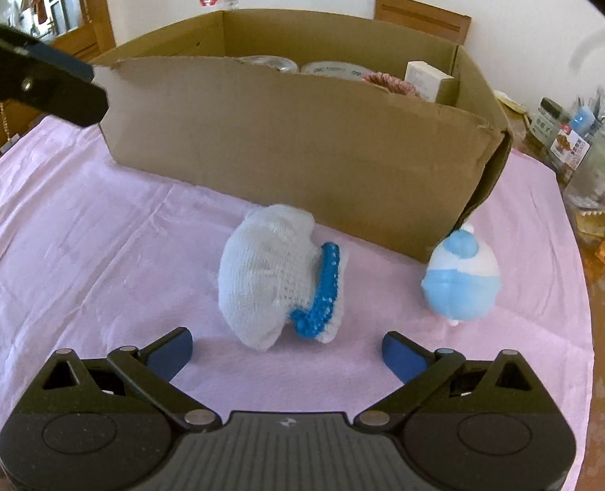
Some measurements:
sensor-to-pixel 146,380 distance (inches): 2.5
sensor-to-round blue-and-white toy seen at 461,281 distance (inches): 5.2
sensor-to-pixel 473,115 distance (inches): 4.0
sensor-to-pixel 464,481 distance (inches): 1.2
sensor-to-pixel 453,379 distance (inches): 3.0
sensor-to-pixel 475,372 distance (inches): 3.0
